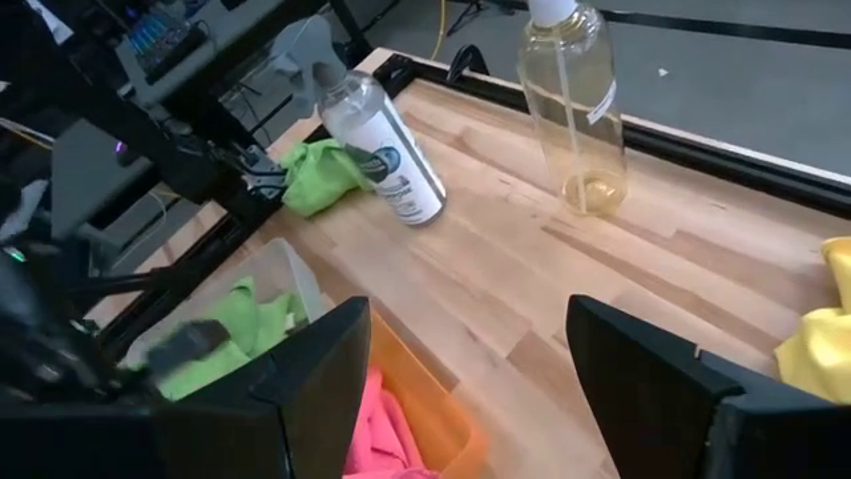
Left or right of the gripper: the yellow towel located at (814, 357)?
Right.

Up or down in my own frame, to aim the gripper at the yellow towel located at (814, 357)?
Down.

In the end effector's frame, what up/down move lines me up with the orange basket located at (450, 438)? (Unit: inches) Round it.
Down 10 inches.

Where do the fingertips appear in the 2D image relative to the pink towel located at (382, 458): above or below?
Above.

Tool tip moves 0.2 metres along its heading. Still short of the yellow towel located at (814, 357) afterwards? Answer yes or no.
No.

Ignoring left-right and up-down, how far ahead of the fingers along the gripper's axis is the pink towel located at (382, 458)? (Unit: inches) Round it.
Around 7 inches.

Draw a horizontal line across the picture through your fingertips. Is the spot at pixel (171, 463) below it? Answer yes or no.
Yes.

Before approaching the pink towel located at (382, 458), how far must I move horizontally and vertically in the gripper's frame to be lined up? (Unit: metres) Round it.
Left 0.05 metres, down 0.24 metres.

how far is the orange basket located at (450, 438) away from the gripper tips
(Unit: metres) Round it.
Around 0.33 metres.

